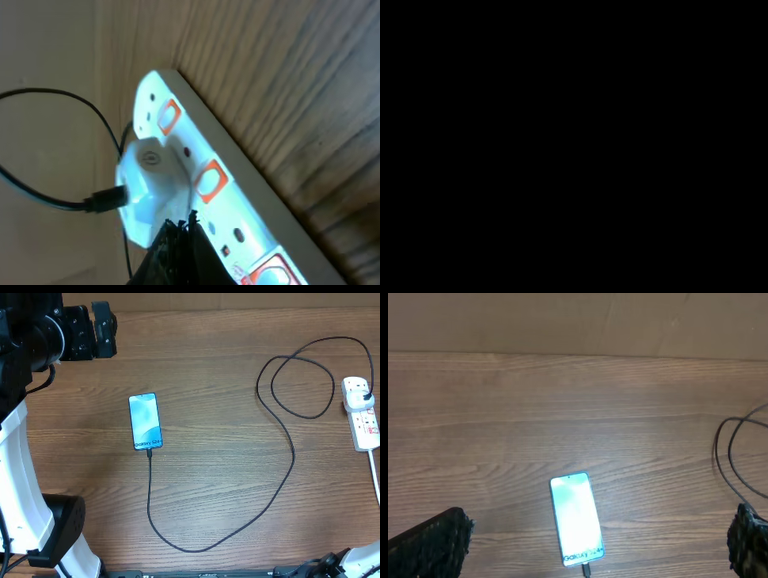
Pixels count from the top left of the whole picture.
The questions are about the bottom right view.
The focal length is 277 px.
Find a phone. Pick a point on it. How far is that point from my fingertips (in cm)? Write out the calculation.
Where the fingertips would meet: pixel (600, 523), depth ≈ 9.5 cm
Phone: pixel (575, 526), depth ≈ 50.4 cm
Ahead = object depth - fingertip depth = 50.4 - 9.5 = 40.9 cm
Right of the fingertips ≈ -5.0 cm
Down from the fingertips ≈ 14.9 cm
Straight-line distance = √(ahead² + right² + down²) = √(40.9² + (-5.0)² + 14.9²) = 43.8 cm
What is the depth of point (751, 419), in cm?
67.1
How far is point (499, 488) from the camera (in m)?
0.512
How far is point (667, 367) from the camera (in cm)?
68.6
